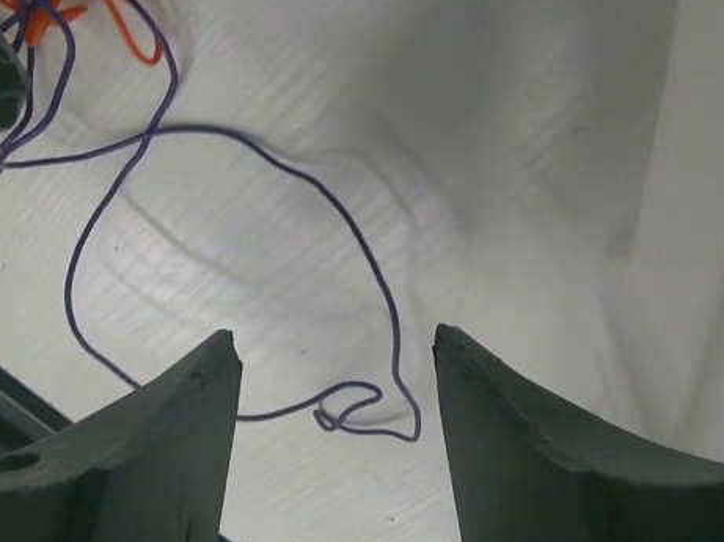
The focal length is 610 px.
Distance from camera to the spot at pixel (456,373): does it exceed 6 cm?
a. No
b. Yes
b
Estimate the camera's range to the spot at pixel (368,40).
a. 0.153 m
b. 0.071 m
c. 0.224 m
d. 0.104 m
a
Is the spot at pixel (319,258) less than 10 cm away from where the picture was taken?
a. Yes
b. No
b
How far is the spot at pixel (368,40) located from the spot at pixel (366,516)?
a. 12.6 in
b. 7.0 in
b
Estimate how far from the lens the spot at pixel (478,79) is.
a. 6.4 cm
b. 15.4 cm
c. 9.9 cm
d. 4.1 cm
b
